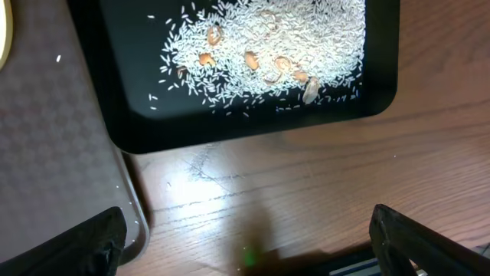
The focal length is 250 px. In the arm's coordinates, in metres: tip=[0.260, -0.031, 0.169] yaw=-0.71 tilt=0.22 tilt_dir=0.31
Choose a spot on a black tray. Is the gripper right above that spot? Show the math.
Black tray: pixel (121, 37)
Spot straight below the gripper: (225, 132)
Gap right in the image ~ -0.097 m
Gap up in the image ~ 0.091 m
Image right, in the arm's axes = (cos(yaw), sin(yaw)) = (cos(-0.71), sin(-0.71)) = (0.758, -0.652)
Image up, in the arm's axes = (-sin(yaw), cos(yaw)) = (0.652, 0.758)
Move = gap right * image right + gap up * image up = -0.097 * (0.758, -0.652) + 0.091 * (0.652, 0.758) = (-0.014, 0.132) m
Target = tip + move = (0.260, -0.031) + (-0.014, 0.132) = (0.246, 0.101) m
Length of the move = sqrt((-0.014)**2 + 0.132**2) = 0.133 m
Lined up (within 0.02 m)? 0.133 >= 0.02, so no
